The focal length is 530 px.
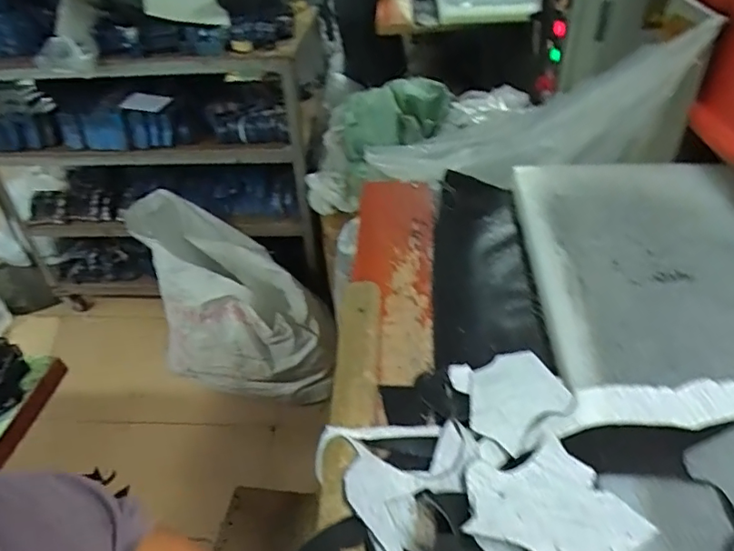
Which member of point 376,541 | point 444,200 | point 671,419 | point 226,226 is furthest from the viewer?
point 226,226

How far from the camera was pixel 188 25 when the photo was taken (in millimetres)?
1390

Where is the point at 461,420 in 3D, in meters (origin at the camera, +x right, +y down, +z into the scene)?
(0.094, 0.144, 0.531)

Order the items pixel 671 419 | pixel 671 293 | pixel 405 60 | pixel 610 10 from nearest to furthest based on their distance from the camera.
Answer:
pixel 671 419 < pixel 671 293 < pixel 610 10 < pixel 405 60

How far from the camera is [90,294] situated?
195.0cm

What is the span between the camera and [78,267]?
1.94m

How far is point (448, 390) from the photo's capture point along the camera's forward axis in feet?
1.82

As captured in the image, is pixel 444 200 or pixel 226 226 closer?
pixel 444 200

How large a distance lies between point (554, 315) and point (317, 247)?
1318mm

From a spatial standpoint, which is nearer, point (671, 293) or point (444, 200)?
point (671, 293)

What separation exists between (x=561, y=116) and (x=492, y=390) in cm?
55.3

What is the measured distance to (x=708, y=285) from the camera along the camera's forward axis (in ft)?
2.06

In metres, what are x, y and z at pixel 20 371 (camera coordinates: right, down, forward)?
(-0.597, 0.165, 0.920)

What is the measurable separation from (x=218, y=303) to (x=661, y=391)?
121.3 cm

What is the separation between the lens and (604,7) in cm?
117.7

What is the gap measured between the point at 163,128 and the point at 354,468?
1383 mm

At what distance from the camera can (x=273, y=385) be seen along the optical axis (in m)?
1.73

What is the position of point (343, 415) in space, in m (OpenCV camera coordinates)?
(-0.022, 0.130, 0.497)

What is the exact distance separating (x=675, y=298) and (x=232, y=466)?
1.51 metres

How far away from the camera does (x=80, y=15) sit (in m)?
1.17

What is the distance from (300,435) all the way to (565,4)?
4.682ft

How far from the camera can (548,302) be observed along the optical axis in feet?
2.09

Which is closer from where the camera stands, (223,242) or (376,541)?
(376,541)
